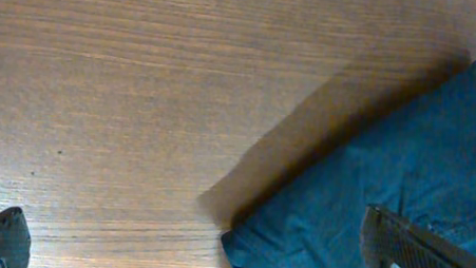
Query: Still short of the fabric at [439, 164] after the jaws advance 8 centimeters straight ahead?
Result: Yes.
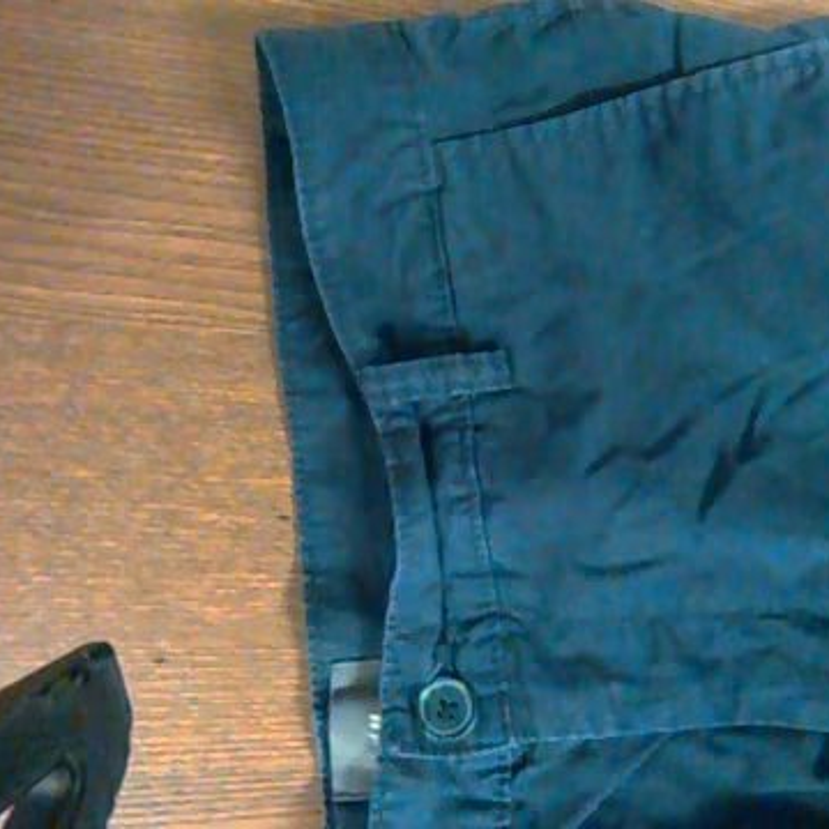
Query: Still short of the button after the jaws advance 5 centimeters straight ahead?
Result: Yes.
